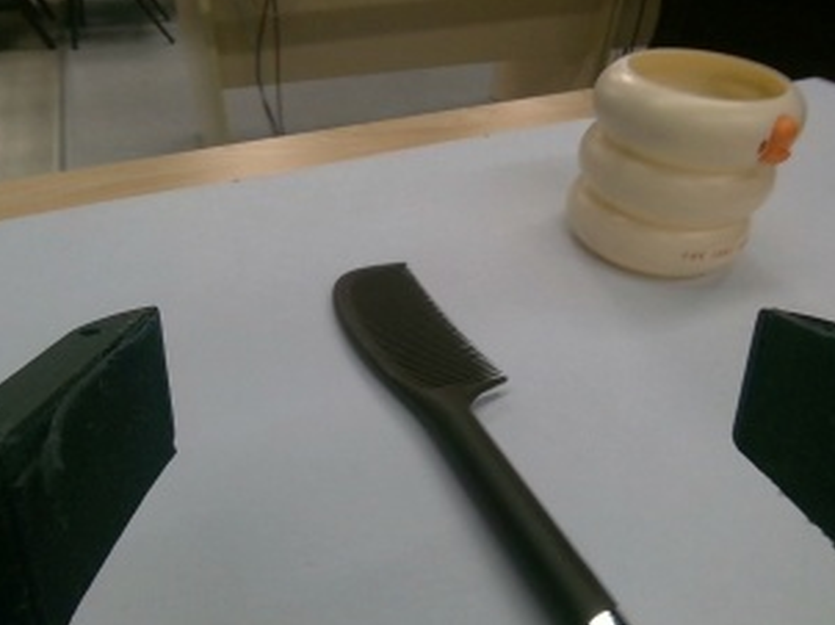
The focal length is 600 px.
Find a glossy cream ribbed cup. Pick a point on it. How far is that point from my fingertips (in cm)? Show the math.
Where the fingertips would meet: pixel (443, 332), depth ≈ 11.2 cm
Glossy cream ribbed cup: pixel (692, 134), depth ≈ 28.0 cm
Ahead = object depth − fingertip depth = 28.0 − 11.2 = 16.8 cm
Right of the fingertips ≈ 13.2 cm
Down from the fingertips ≈ -9.0 cm
Total distance = √(ahead² + right² + down²) = √(16.8² + 13.2² + (-9.0)²) = 23.2 cm
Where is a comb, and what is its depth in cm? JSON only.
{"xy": [413, 347], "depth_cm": 27.8}
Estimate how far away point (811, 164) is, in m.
0.46
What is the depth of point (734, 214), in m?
0.31
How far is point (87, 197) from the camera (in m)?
0.43
